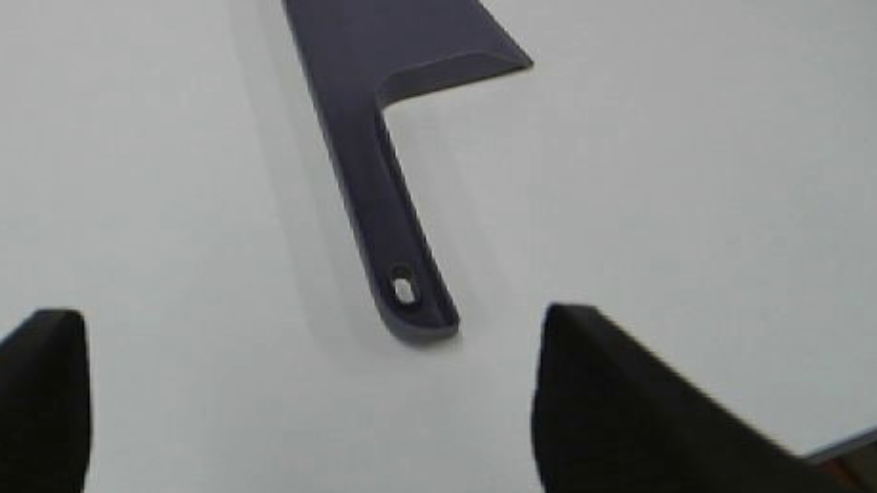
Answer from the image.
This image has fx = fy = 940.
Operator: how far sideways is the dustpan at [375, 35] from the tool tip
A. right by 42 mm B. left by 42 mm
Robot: A
